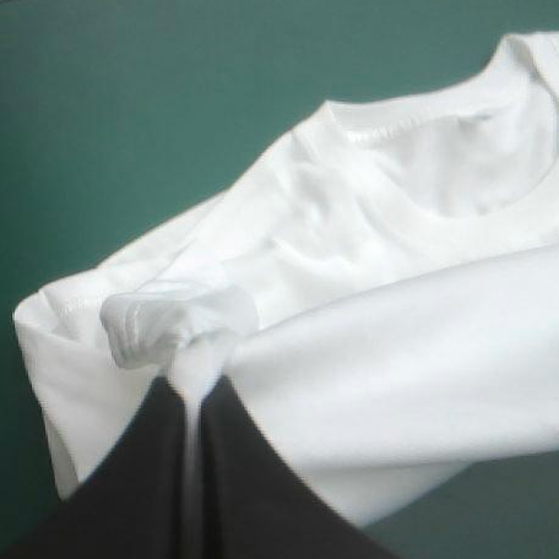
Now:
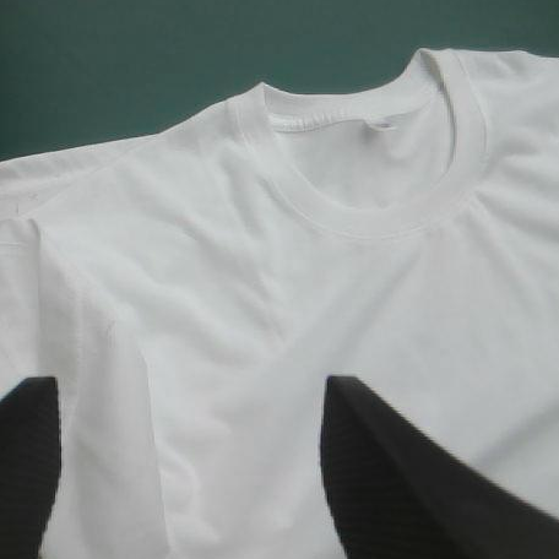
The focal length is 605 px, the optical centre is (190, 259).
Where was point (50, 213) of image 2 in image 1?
out of view
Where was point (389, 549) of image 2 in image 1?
on the gripper
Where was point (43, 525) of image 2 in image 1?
on the gripper
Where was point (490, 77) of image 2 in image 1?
out of view
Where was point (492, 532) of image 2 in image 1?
on the gripper
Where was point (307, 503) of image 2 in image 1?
out of view
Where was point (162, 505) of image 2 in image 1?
out of view
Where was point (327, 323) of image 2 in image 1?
out of view
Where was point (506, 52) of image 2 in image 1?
out of view
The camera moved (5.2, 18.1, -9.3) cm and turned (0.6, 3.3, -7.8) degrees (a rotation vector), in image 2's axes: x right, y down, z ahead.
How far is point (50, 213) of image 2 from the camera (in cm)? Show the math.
In image 1: out of view, so can't triangulate
Estimated depth ≈ 35.7 cm
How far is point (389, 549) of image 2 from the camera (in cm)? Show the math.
In image 1: it moves with the camera, so can't triangulate
Estimated depth ≈ 8.6 cm
